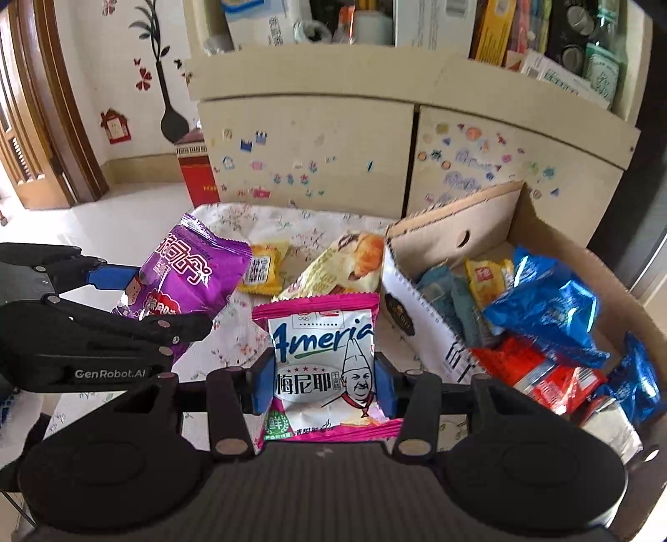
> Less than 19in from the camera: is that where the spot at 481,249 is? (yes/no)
Yes
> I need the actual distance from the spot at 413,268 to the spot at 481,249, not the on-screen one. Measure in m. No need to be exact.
0.10m
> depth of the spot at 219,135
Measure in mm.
354mm
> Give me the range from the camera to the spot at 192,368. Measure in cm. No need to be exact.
24cm
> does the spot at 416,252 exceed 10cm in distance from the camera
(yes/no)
Yes
